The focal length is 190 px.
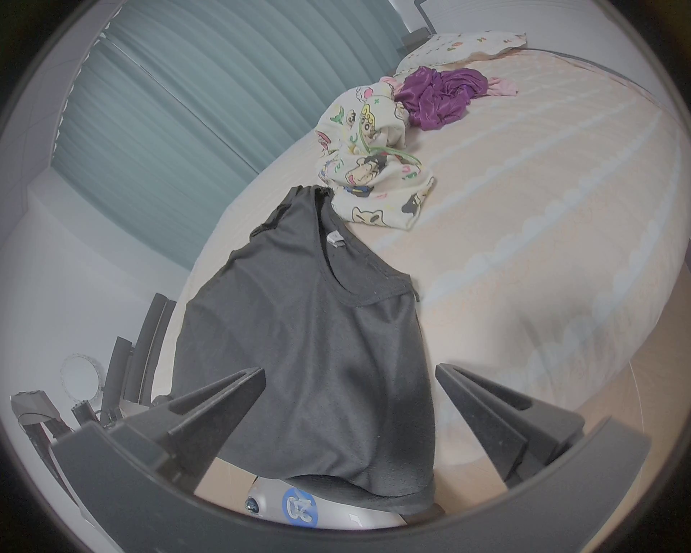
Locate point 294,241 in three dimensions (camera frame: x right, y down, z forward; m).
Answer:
(-0.077, -0.054, 0.273)

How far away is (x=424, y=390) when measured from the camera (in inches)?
3.88

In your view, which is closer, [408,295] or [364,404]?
[364,404]

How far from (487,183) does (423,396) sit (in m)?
0.194

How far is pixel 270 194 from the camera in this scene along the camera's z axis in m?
0.554

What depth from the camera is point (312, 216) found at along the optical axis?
0.893ft

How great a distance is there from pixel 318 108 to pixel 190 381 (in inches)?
67.85

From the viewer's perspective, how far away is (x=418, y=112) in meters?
0.244

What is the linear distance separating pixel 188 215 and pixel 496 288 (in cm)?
234.3

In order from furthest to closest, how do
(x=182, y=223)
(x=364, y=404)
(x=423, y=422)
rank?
(x=182, y=223)
(x=364, y=404)
(x=423, y=422)

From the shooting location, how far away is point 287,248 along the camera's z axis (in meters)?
0.275

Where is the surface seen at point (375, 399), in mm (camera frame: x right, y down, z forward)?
(20, 80, 109)

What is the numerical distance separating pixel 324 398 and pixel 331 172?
25.7 centimetres

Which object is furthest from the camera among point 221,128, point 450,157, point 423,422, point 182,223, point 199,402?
point 182,223

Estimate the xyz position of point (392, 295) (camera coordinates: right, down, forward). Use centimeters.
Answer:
(3.6, 1.4, 13.9)

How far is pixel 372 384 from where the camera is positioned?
115 millimetres

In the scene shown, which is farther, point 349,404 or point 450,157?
point 450,157

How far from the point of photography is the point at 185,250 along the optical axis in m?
1.821

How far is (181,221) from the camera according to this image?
1.548m

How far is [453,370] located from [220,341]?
0.314m

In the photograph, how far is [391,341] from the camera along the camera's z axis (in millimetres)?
123

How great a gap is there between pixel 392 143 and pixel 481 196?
0.176 meters

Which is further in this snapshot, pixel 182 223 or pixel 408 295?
pixel 182 223
